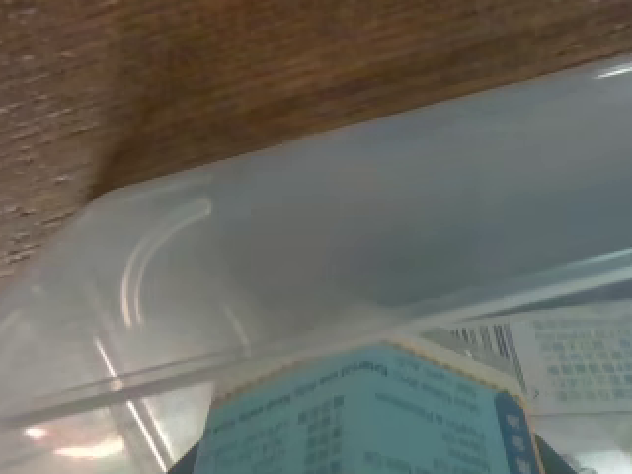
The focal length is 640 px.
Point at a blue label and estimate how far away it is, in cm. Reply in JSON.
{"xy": [366, 429], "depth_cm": 6.6}
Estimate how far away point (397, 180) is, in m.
0.114
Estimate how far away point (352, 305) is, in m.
0.123
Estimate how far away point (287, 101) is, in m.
0.107
